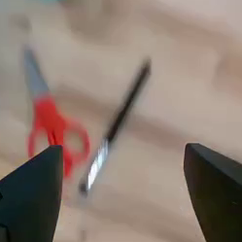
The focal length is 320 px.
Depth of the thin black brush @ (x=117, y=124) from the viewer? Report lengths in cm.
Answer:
About 29 cm
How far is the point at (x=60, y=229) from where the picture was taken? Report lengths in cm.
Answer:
About 29 cm
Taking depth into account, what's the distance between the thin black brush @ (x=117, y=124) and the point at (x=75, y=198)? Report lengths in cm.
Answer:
About 8 cm
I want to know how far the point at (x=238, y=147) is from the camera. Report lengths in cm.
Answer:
About 29 cm
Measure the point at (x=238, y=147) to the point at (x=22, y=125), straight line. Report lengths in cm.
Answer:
About 20 cm
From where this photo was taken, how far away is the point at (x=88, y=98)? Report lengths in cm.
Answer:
About 29 cm
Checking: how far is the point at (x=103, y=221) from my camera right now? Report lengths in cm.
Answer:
About 29 cm
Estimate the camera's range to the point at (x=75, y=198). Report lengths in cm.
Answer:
About 29 cm
